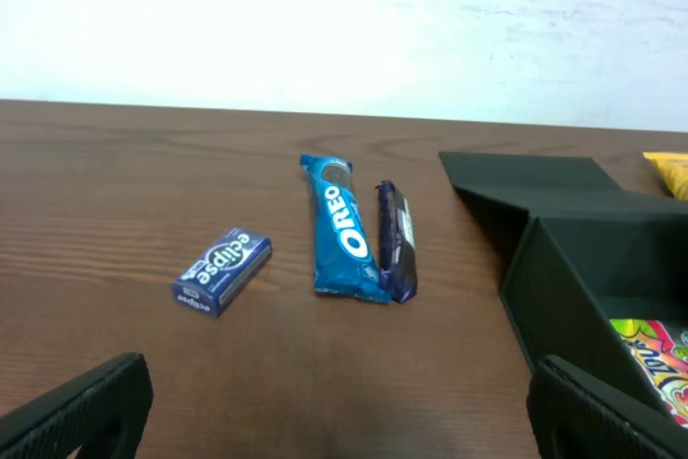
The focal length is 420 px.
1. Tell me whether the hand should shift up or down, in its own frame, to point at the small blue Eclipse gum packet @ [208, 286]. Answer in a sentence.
The gripper should go down.
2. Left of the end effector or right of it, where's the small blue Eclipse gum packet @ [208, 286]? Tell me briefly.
Hmm, left.
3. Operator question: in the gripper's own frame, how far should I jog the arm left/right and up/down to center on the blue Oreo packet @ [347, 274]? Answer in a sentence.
You'd move 7 millimeters right and 89 millimeters down.
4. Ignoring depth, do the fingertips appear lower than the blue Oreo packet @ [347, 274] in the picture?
Yes.
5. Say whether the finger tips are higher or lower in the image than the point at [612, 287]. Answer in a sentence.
The finger tips are lower in the image.
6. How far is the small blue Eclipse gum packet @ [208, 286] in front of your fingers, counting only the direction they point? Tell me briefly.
175 millimeters.
